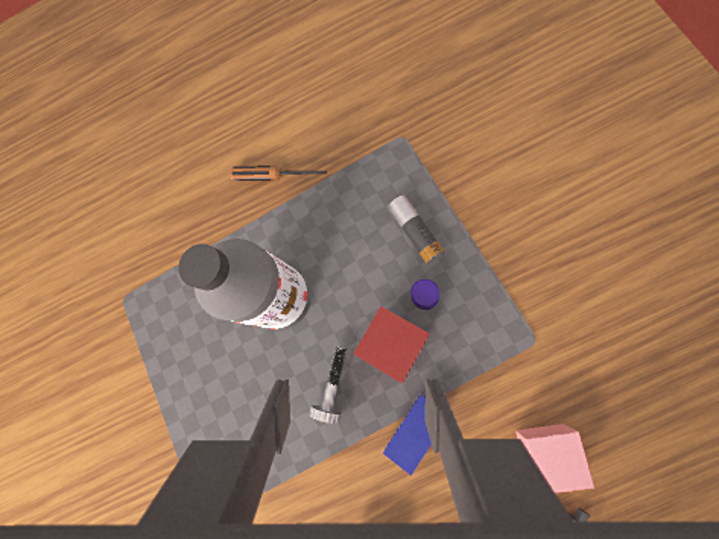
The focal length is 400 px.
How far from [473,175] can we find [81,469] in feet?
1.654

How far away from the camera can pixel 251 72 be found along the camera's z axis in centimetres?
48.5

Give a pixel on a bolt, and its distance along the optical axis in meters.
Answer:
(332, 392), 0.368 meters

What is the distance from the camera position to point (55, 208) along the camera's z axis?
0.492 metres

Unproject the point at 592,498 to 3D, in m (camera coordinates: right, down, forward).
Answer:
(0.194, 0.191, 0.335)

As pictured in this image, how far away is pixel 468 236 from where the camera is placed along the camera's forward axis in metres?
0.397

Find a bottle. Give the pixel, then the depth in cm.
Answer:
(245, 284), 29.2 cm

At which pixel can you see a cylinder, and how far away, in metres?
(424,293), 0.366 metres

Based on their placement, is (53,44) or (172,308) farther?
(53,44)

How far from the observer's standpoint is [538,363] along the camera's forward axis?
0.363 m

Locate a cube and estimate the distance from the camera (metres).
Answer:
(391,345), 0.341 metres

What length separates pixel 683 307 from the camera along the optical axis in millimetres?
353

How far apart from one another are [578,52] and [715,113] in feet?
0.460

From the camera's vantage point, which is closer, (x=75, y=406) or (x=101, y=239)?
(x=75, y=406)

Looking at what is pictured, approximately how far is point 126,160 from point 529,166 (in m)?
0.462

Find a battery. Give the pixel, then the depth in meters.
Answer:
(415, 230), 0.386 meters

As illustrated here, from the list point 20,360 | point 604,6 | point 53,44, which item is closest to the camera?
point 604,6

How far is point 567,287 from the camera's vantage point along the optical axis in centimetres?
37.3

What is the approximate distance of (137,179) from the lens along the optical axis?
1.576 feet

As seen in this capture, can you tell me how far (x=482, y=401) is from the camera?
36.5cm

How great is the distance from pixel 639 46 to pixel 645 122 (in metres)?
0.086

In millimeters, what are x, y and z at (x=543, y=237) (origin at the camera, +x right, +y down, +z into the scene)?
(177, -31, 386)

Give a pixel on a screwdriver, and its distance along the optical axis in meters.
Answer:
(263, 172), 0.435 meters
